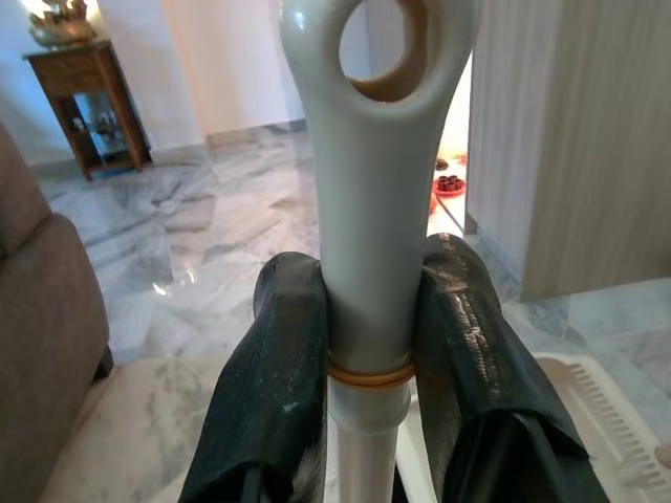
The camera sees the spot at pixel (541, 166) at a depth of 38.5 in.
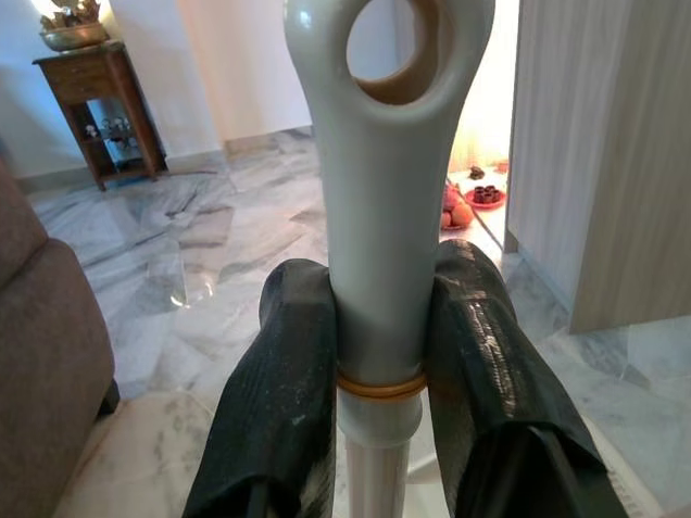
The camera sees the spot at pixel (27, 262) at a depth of 32.9 in.
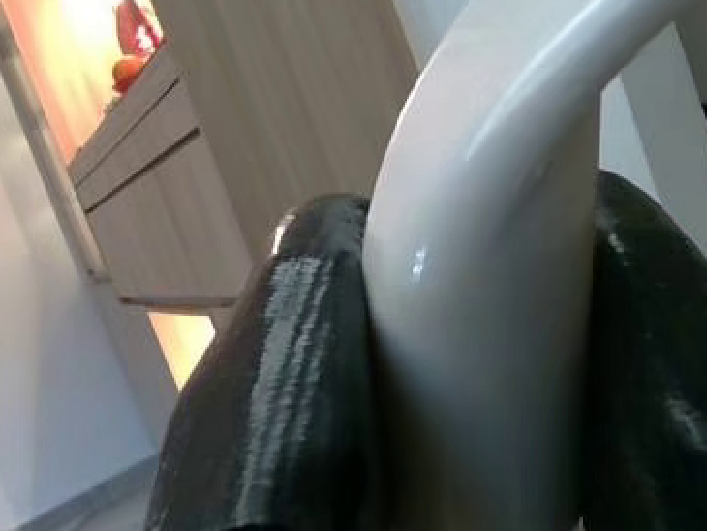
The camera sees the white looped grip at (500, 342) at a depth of 2.6 in.
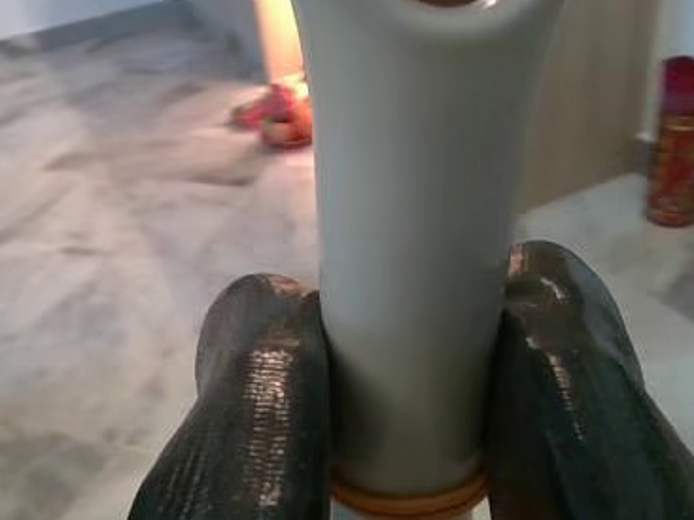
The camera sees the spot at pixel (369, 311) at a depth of 3.1 in.
